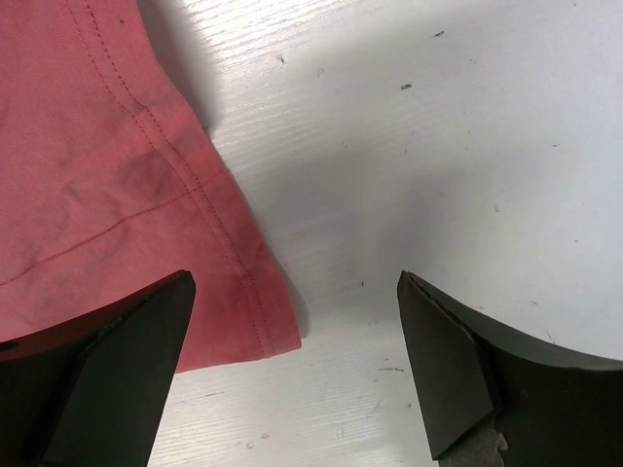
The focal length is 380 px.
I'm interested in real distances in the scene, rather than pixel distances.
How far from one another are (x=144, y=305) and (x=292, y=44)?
0.112m

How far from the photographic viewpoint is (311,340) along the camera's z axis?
8.68 inches

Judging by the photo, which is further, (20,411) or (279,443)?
(279,443)

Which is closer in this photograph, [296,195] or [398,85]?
[398,85]

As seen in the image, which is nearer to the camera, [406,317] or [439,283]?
[406,317]

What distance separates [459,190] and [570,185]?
0.173 ft

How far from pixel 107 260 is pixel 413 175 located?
150 millimetres

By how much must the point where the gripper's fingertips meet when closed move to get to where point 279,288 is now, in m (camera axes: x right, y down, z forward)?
(-0.010, 0.009, 0.050)

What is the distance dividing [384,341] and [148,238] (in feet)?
0.460

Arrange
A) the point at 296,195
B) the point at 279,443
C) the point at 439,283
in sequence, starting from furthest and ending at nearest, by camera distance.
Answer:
the point at 279,443 > the point at 439,283 > the point at 296,195

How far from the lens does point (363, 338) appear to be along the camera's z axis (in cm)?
22.0

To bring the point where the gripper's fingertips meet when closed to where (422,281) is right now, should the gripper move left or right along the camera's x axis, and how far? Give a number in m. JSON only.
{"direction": "right", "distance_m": 0.045}

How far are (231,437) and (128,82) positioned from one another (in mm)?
229

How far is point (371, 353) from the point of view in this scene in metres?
0.226

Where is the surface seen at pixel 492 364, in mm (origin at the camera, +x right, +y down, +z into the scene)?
(36, 25, 75)

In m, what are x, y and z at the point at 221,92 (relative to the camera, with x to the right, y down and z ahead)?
(-0.037, -0.061, 0.157)

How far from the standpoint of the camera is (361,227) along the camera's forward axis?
0.187 meters

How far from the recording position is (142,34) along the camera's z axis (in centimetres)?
13.4

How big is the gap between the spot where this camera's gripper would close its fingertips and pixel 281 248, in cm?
4.5

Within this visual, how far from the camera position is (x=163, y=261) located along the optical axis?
7.39 inches

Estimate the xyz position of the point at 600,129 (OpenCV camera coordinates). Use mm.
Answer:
(127, -48, 166)

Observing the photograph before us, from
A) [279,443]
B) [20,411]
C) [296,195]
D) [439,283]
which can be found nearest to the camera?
[20,411]

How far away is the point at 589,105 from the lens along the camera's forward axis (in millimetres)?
161

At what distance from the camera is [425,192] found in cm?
17.9

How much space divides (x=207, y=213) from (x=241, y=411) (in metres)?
0.142

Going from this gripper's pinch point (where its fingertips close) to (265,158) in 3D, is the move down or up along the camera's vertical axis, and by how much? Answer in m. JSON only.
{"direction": "up", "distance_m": 0.053}

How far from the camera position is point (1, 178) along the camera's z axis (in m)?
0.158
